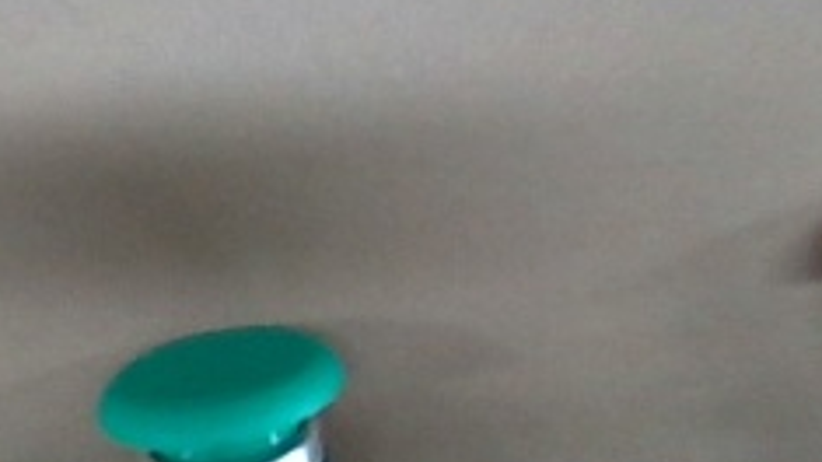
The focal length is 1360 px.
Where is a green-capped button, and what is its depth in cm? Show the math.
Position in the image: (215, 404)
Edges: (99, 423), (344, 382)
Apparent size = sqrt((344 - 99)^2 + (423 - 382)^2) = 248 px
Physical size: about 3.9 cm
Depth = focal length * physical size / apparent size = 1360 * 3.9 / 248 = 21.4 cm
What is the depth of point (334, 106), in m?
0.225
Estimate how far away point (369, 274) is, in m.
0.230
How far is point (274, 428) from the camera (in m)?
0.208
